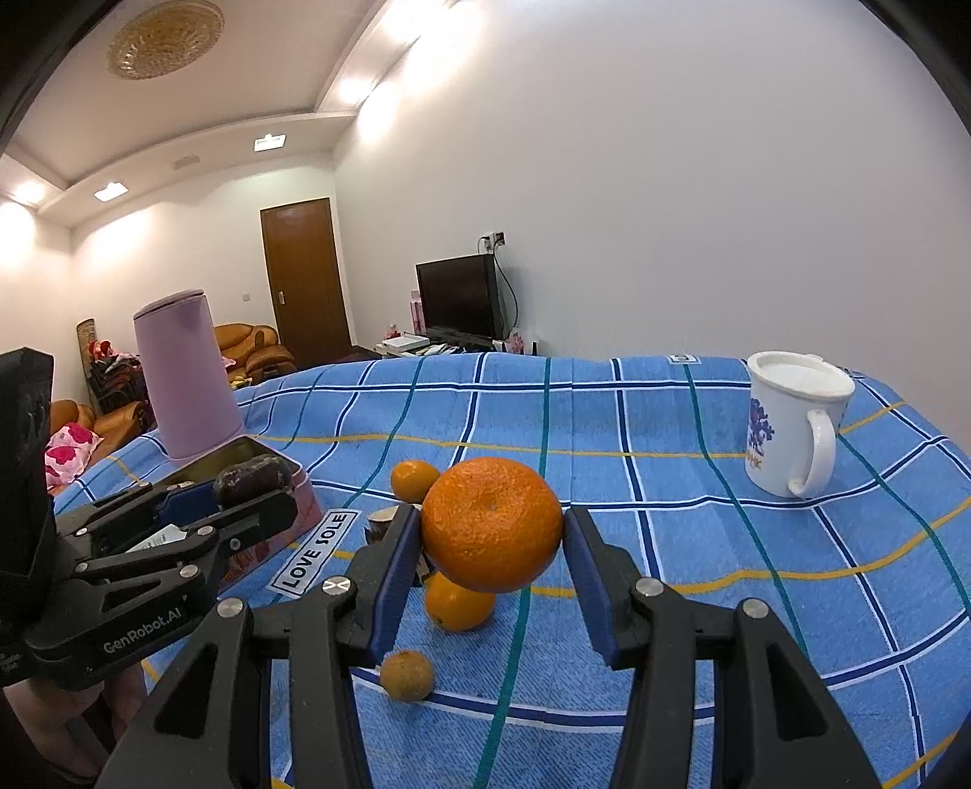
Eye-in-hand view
Operator: What's the depth to the orange at (490, 513) in cm?
Robot: 11 centimetres
Operator: Grasp planning: width of the orange at (490, 513) in cm?
Robot: 4 centimetres
Operator: the depth at the white mug at (800, 396) in cm?
Robot: 19 centimetres
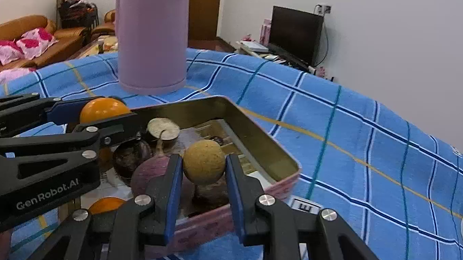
Operator: What's the depth to the small brownish round fruit at (204, 156) in cm?
Robot: 11 centimetres
